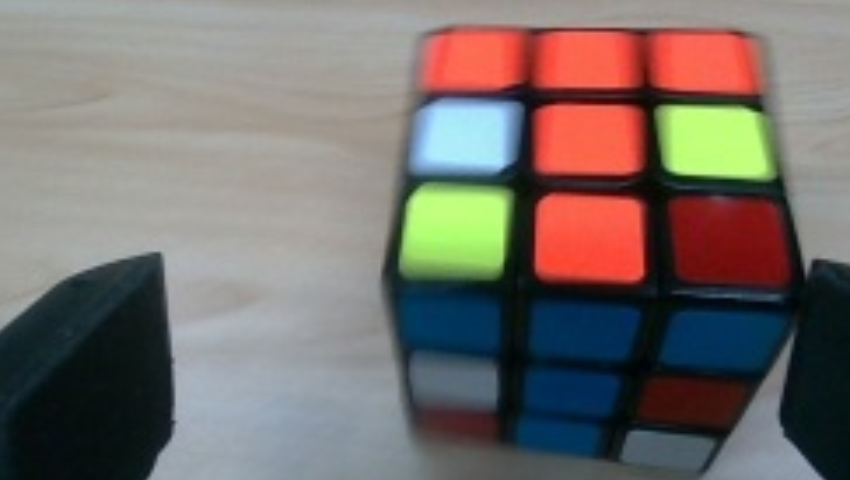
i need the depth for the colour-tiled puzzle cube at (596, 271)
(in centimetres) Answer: Somewhere near 10.5cm.
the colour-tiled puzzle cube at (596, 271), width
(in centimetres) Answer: That'd be about 5.5cm.
